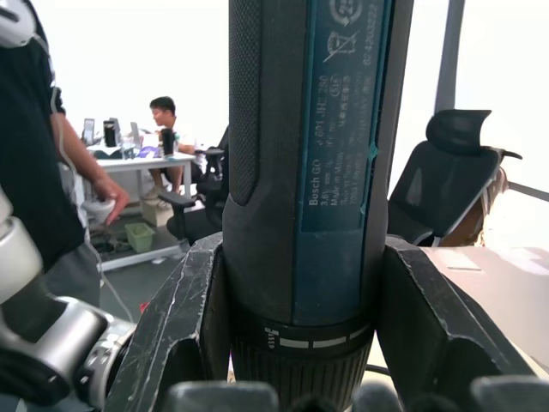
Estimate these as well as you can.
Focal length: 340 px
Query: Depth reading at pixel (453, 293)? No need to be exact. Don't use digits.
Result: Six centimetres.
Query: depth of the screwdriver near (309, 172)
No need to be exact. Don't use digits.
Result: Six centimetres.
Query: I want to know how far pixel (333, 165) is from the camera. No need to be exact. Don't use digits.
Result: Six centimetres.
Query: Pixel (267, 316) closer than 4 centimetres to the lens?
Result: No.
